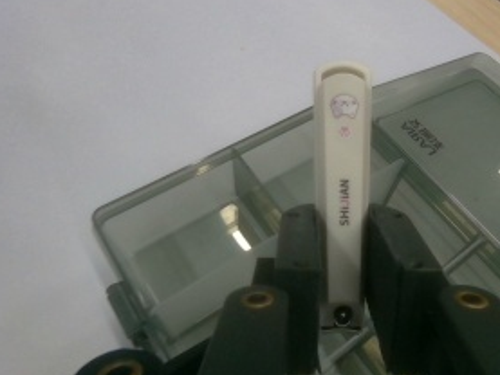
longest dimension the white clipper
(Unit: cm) 6.0 cm
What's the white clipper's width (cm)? 1.1 cm
